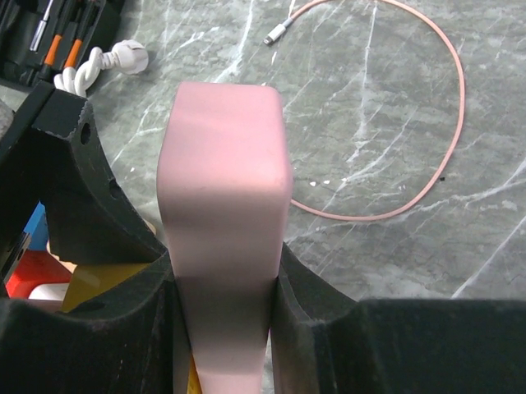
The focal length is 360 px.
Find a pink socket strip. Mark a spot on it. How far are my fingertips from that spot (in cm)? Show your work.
Where the fingertips would meet: at (235, 240), depth ≈ 14.9 cm
Pink socket strip: at (223, 164), depth ≈ 7.1 cm
Forward = object depth - fingertip depth = 7.1 - 14.9 = -7.8 cm
Right of the fingertips ≈ 0.1 cm
Down from the fingertips ≈ -2.5 cm
Distance = √(forward² + right² + down²) = √((-7.8)² + 0.1² + (-2.5)²) = 8.2 cm
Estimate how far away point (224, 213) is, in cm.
7.6
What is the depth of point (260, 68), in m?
0.311
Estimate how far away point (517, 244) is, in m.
0.231
